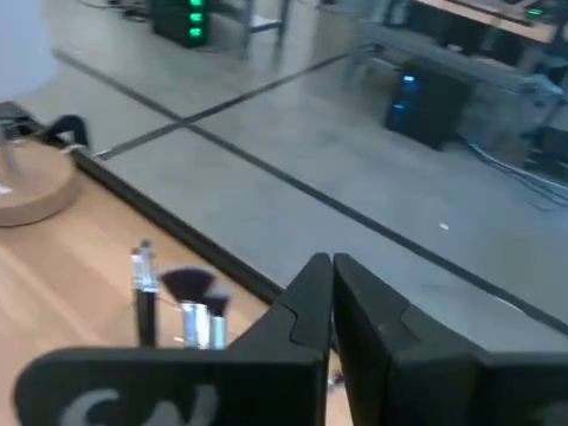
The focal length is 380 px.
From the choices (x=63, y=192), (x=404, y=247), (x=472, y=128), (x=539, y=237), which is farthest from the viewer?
(x=472, y=128)

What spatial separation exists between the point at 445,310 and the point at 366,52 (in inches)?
89.37

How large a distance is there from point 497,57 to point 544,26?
0.299 m

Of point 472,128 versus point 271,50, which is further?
point 271,50

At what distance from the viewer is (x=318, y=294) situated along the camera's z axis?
7.8 centimetres

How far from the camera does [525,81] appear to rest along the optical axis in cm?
244.7

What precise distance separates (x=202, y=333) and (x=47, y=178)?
33.8 centimetres

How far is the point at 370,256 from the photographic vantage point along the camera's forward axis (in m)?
1.764

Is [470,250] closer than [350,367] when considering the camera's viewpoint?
No

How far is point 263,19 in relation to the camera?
348.3 centimetres

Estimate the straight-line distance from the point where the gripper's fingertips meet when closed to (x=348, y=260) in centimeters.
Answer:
1.3

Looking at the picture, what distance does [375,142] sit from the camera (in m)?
2.579

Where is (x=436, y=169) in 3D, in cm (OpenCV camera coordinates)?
(97.5, -27.7, 245.3)

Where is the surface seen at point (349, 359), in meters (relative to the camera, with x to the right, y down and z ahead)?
(0.014, 0.032, 0.085)

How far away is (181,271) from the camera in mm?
330

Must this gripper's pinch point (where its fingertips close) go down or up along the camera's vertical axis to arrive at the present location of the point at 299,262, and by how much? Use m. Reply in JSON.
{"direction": "down", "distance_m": 0.190}

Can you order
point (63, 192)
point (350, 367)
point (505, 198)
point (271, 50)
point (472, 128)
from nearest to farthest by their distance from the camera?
point (350, 367) < point (63, 192) < point (505, 198) < point (472, 128) < point (271, 50)

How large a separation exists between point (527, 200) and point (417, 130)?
0.847 m

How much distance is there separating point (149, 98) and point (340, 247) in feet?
5.174

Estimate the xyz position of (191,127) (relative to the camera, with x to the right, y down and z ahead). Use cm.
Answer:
(-54.8, -50.7, 230.5)

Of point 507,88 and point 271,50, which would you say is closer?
point 507,88

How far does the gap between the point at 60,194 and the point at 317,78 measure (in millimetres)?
2963

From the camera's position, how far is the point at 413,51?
2.612 m

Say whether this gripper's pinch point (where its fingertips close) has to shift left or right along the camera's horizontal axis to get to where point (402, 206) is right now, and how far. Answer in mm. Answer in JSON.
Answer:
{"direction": "right", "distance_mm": 637}

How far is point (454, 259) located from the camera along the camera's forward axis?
184.7 centimetres

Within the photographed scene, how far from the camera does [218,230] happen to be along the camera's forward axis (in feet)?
5.592

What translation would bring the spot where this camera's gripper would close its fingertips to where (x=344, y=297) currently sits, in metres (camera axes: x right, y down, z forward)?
(0.000, 0.000, -0.023)
